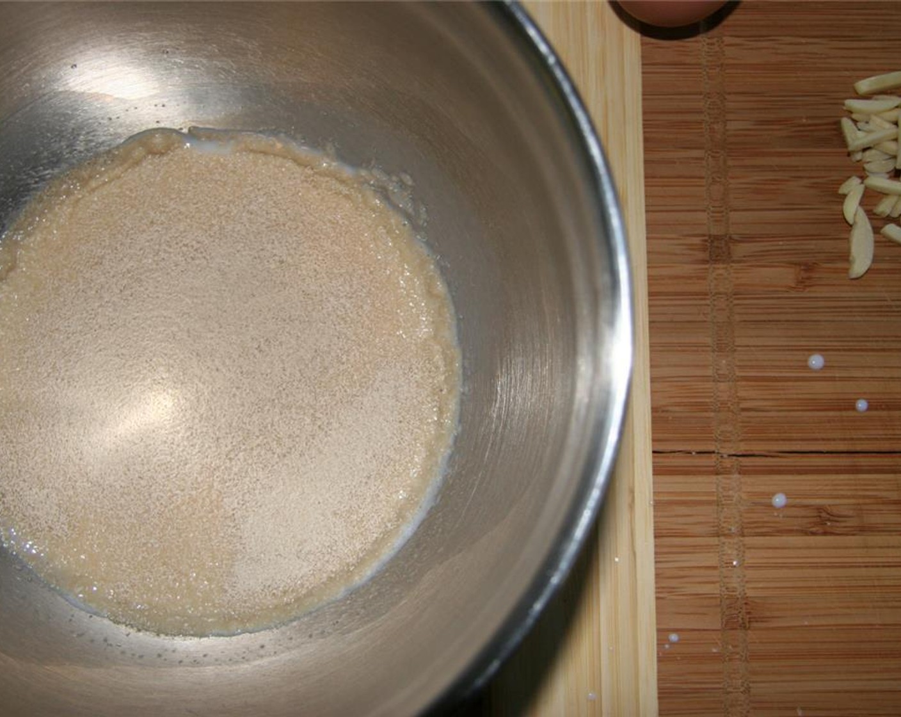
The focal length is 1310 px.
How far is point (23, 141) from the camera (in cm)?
37.9
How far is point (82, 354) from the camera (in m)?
0.381
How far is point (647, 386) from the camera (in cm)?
37.2
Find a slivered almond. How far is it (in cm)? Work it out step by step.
Location: (859, 245)
Endpoints: (858, 278), (862, 209)
Apparent span = sqrt((862 - 858)^2 + (278 - 209)^2) = 69 px
True span: about 2.0 cm
Distance from the camera = focal length * true span / apparent span = 1310 * 2.0 / 69 = 38.0 cm
